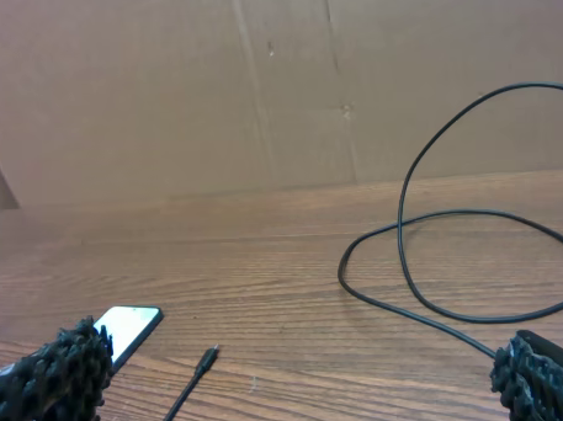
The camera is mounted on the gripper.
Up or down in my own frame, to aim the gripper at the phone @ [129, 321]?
Down.
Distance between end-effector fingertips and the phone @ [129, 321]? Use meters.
0.398m.
